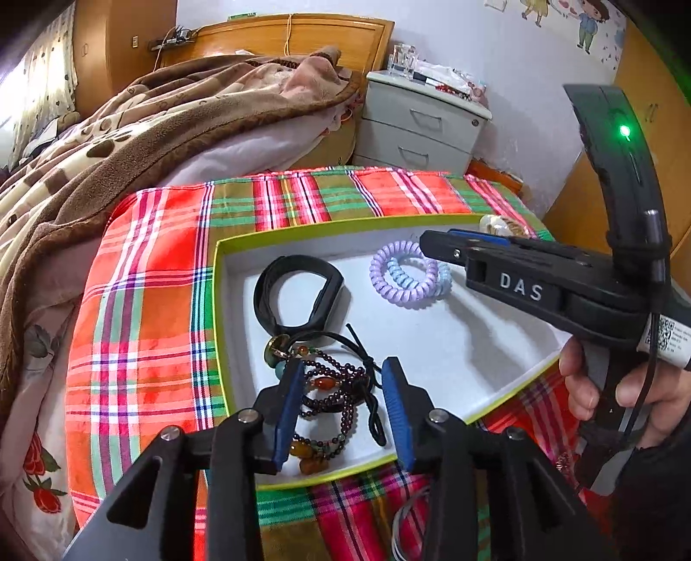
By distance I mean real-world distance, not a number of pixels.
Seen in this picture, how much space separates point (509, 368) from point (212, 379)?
0.21m

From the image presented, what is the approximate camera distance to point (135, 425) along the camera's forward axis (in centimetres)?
10.9

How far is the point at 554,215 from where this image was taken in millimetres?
997

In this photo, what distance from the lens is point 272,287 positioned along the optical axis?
0.18 meters

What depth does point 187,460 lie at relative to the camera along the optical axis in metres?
0.06

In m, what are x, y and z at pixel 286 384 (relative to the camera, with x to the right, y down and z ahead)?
(-0.021, 0.034, 0.097)

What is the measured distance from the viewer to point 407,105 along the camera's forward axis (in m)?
0.64

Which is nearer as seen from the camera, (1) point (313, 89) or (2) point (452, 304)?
(2) point (452, 304)

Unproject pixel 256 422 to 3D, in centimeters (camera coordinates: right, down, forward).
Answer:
(-2.7, 4.0, 7.4)

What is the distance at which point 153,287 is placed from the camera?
0.532 ft

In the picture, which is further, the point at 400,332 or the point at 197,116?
the point at 197,116

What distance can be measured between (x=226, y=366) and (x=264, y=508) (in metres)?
0.08

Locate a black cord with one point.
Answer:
(373, 415)

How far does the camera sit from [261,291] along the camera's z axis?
16.0 cm

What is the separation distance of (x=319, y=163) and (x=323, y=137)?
0.256 feet

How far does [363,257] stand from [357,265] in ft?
0.03

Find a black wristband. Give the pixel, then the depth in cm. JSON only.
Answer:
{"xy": [298, 285], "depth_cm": 18.6}

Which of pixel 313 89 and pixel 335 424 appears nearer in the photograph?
pixel 335 424

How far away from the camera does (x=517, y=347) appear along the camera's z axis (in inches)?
7.16

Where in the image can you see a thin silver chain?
(406, 531)
